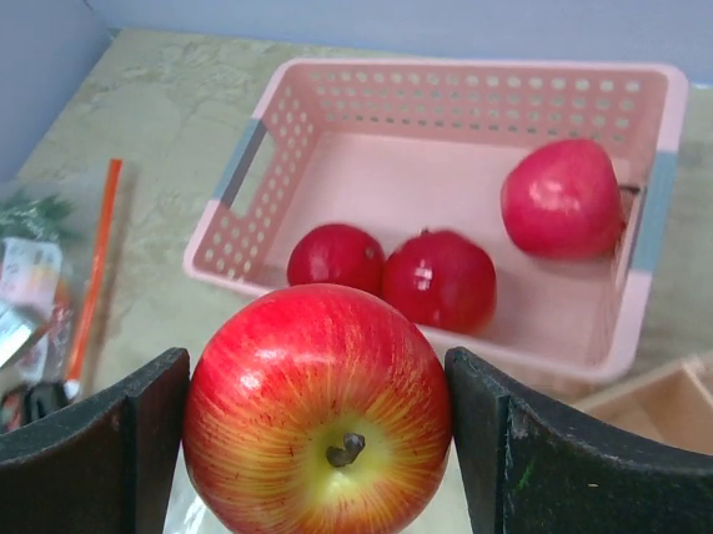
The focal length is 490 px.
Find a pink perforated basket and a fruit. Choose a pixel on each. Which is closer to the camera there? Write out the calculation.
Pink perforated basket: pixel (395, 149), depth: about 44.2 cm
Fruit: pixel (317, 427), depth: about 11.2 cm
Comparison: 11.2 < 44.2
Closer to the camera: fruit
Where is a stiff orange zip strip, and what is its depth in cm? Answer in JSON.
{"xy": [115, 167], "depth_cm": 53.1}
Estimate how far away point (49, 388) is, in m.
0.350
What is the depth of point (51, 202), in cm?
51.7
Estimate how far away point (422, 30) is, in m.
0.465
